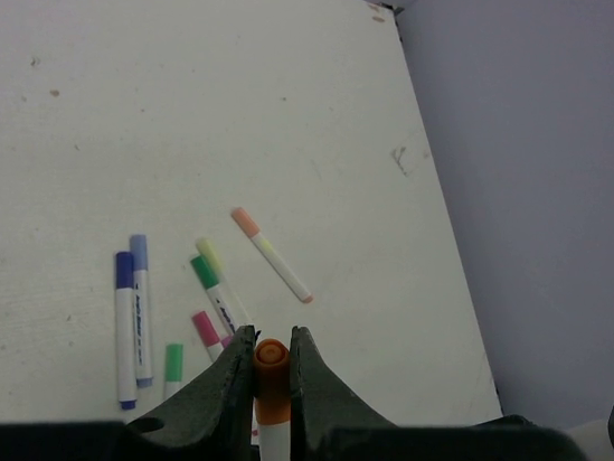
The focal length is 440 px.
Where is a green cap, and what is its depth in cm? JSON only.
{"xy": [206, 275], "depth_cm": 39.2}
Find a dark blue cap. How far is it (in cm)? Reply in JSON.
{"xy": [124, 261], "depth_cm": 35.0}
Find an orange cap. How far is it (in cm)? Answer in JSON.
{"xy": [271, 356], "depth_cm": 12.1}
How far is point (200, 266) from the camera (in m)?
0.391
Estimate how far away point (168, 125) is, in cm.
40.9
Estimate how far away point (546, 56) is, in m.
0.607
